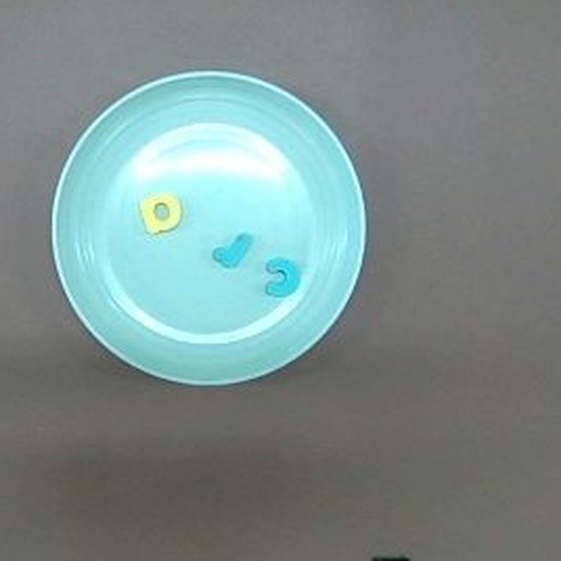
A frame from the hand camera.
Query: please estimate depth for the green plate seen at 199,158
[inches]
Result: Roughly 20.7 in
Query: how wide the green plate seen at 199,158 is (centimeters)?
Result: Roughly 19.9 cm
